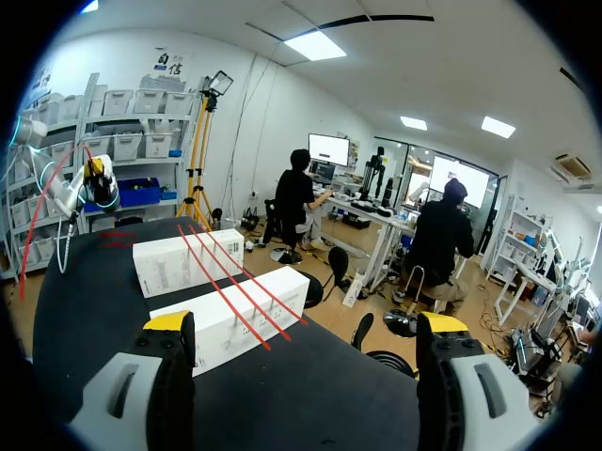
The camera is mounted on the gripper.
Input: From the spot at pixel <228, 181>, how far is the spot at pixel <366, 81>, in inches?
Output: Roughly 107.2 inches.
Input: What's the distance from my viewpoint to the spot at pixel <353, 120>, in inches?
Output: 173.3 inches from the camera.
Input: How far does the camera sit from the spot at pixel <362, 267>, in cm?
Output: Roughly 241.5 centimeters from the viewpoint.
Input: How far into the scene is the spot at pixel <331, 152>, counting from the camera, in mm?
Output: Roughly 2398 millimeters.
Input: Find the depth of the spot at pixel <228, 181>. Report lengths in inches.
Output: The spot at pixel <228, 181> sits about 103.4 inches away.
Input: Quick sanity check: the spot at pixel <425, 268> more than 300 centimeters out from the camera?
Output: no
